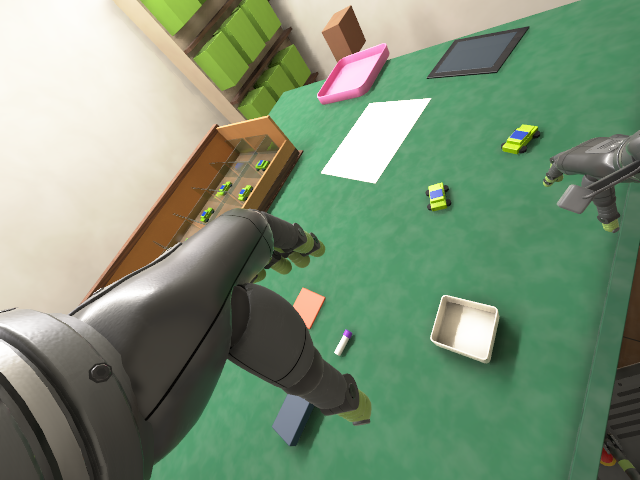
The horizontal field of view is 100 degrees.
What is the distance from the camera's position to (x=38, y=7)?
1804mm

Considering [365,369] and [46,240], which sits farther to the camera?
[46,240]

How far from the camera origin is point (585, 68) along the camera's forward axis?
2.720ft

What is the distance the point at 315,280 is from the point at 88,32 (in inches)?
101.97

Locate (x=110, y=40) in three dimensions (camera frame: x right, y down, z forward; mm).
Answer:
(-1622, -1544, 2085)

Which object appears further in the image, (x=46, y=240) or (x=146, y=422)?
(x=46, y=240)

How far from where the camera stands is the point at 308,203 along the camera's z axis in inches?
49.16

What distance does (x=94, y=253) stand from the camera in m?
2.249

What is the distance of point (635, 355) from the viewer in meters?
0.984

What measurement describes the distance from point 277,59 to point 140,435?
10.208 ft

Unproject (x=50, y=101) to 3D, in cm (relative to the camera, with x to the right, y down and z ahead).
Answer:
(-192.0, -98.7, 191.9)

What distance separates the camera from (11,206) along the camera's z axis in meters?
1.877

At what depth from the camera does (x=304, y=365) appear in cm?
11.0

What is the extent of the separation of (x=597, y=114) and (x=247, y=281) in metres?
1.078

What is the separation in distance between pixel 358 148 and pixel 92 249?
2.345m

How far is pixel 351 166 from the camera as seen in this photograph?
120.7 centimetres

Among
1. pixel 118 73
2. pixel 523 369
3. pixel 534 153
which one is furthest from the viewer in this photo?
pixel 118 73

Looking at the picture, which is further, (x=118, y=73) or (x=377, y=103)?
(x=118, y=73)

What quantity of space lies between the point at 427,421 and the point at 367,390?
15.6 centimetres

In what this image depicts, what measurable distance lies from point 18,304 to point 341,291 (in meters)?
2.554

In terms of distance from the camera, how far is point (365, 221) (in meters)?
1.005

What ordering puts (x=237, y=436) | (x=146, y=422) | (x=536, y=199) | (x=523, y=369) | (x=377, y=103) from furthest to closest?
(x=377, y=103) > (x=237, y=436) > (x=536, y=199) > (x=523, y=369) > (x=146, y=422)

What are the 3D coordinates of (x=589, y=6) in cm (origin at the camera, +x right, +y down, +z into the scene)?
(93.8, -81.3, 93.7)
